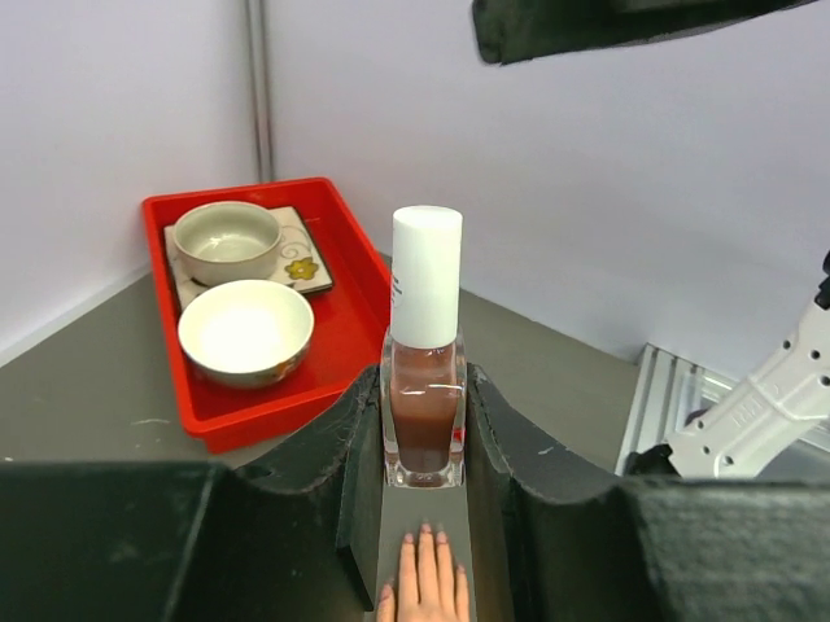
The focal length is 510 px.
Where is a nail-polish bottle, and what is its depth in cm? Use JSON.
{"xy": [422, 359], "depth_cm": 11.7}
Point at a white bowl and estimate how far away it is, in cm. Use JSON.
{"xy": [247, 331], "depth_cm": 63.9}
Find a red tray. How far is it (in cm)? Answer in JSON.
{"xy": [228, 417], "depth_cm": 51.2}
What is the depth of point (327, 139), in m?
0.846
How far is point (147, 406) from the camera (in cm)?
59.6
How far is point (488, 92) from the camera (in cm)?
67.8
